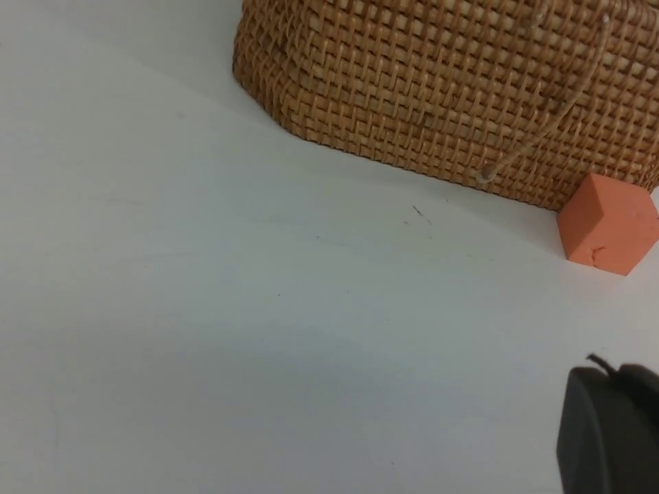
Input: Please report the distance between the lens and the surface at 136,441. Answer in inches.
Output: It's about 7.7 inches away.
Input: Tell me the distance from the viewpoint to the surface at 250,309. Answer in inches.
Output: It's about 9.7 inches away.
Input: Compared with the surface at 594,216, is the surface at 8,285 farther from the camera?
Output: No.
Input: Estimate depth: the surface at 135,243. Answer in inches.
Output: I'd say 9.8 inches.
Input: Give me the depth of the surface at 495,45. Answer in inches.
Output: I'd estimate 10.7 inches.
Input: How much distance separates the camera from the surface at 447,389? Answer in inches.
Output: Roughly 9.8 inches from the viewpoint.
